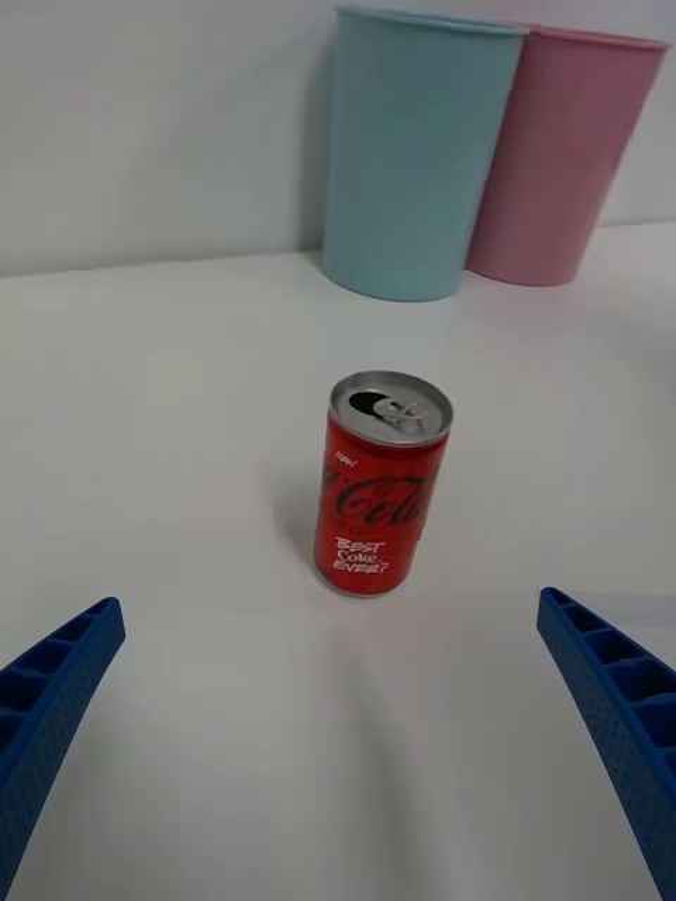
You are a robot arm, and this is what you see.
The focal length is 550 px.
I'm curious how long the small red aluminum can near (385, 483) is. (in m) about 0.107 m
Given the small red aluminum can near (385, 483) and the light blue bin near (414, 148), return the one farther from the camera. the light blue bin
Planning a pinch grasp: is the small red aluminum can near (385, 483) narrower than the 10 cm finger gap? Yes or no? yes
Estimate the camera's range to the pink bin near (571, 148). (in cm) about 52.5 cm
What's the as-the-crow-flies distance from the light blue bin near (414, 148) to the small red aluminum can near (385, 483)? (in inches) about 14.5 in
